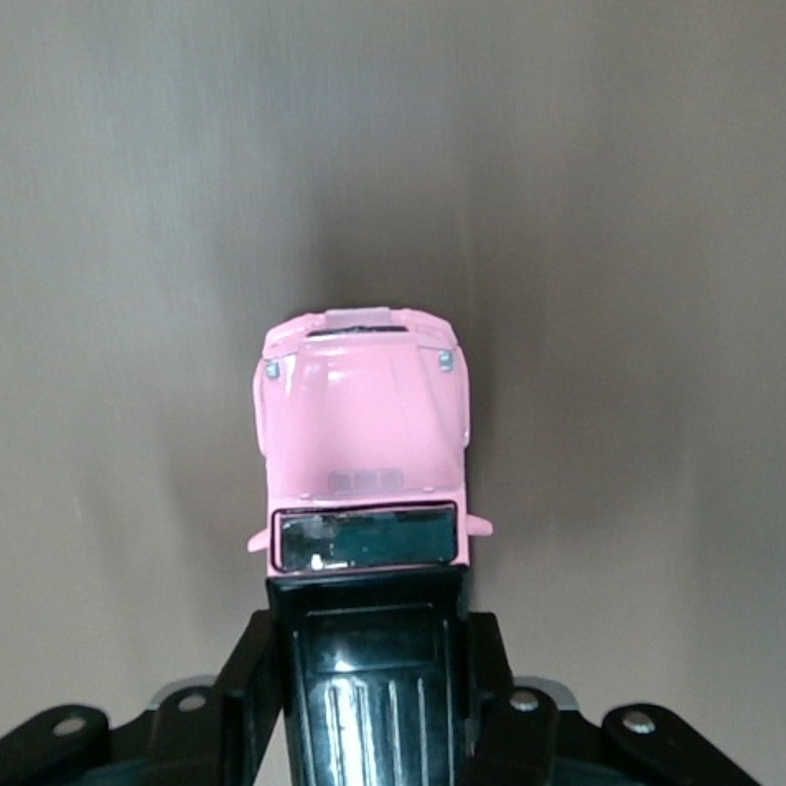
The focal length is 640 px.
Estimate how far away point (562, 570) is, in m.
0.193
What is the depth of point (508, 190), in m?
0.160
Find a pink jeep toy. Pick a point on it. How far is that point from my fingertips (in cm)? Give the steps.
Where the fingertips would meet: at (373, 644), depth ≈ 16.4 cm
Pink jeep toy: at (363, 407), depth ≈ 13.6 cm
Forward = object depth - fingertip depth = 13.6 - 16.4 = -2.8 cm
Right of the fingertips ≈ 0.0 cm
Down from the fingertips ≈ -6.1 cm
Total distance = √(forward² + right² + down²) = √((-2.8)² + 0.0² + (-6.1)²) = 6.7 cm
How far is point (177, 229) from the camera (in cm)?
15.8
